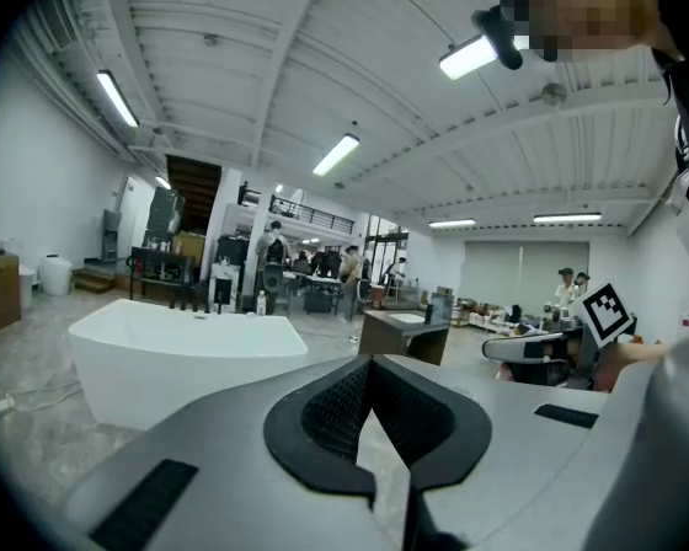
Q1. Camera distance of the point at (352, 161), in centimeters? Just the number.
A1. 281.0

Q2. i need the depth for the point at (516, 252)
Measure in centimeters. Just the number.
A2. 347.9

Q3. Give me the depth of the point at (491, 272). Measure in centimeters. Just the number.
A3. 401.6

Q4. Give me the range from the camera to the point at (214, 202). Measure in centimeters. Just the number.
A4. 311.1

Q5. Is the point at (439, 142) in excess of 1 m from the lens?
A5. Yes

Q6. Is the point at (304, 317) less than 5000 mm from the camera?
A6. Yes

